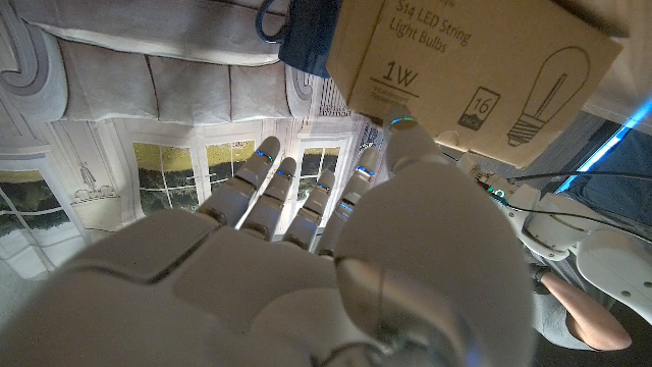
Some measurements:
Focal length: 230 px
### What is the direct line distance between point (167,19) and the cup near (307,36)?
Roughly 44.2cm

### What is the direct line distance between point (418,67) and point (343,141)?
Roughly 80.6cm

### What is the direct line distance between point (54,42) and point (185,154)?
Roughly 30.5cm

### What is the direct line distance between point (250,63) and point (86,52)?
Roughly 34.3cm

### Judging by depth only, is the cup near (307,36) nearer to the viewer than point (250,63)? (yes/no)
Yes

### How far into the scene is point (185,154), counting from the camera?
Roughly 65.4cm

